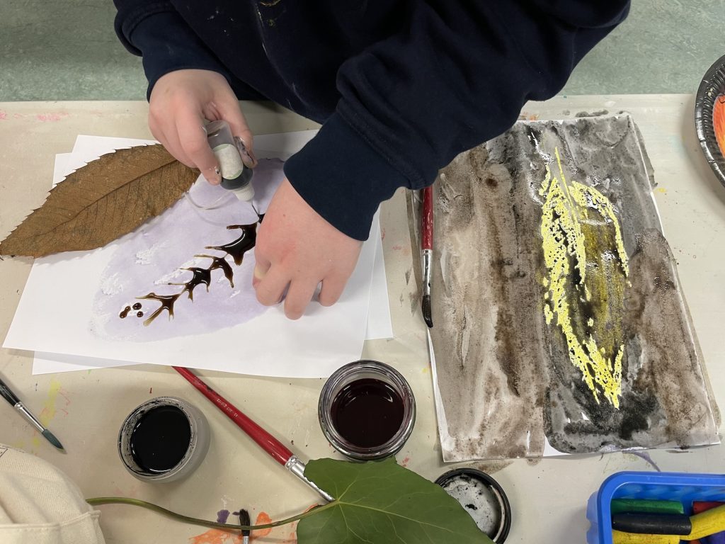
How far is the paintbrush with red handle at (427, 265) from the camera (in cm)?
55.7
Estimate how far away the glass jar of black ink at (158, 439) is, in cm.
46.8
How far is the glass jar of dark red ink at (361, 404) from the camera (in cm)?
47.5
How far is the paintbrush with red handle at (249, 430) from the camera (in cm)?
48.7
